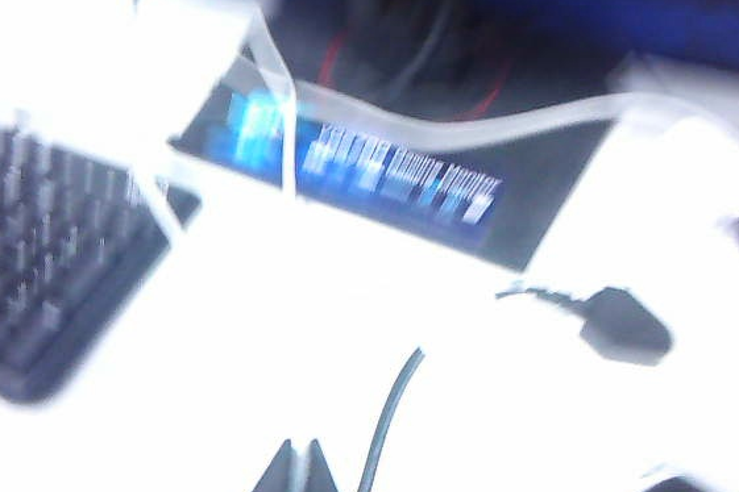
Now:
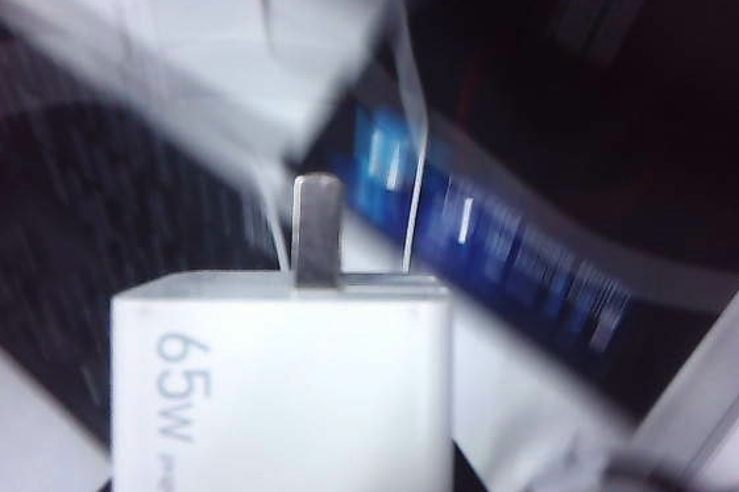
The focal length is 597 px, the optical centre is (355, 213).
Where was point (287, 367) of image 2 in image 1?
out of view
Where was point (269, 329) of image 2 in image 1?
out of view
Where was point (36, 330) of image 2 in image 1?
out of view
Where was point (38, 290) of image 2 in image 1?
out of view
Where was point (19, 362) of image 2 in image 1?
out of view
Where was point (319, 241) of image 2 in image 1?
moved
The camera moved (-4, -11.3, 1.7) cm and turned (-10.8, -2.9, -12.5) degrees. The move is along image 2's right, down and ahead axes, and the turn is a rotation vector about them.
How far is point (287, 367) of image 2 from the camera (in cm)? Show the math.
Same point in image 1: out of view, so can't triangulate
Estimated depth ≈ 8.6 cm
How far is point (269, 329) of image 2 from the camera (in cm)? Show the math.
Same point in image 1: out of view, so can't triangulate
Estimated depth ≈ 8.6 cm
